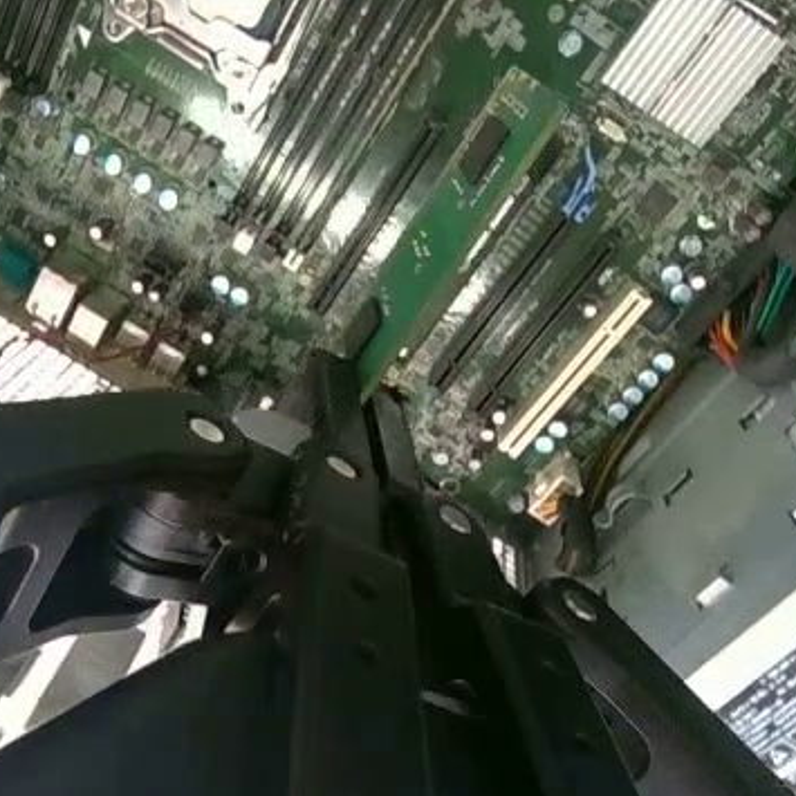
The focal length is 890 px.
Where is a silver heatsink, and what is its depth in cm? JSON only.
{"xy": [700, 50], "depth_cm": 29.8}
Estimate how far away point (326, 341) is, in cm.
38.8
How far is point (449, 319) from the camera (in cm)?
37.1
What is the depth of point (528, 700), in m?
0.090
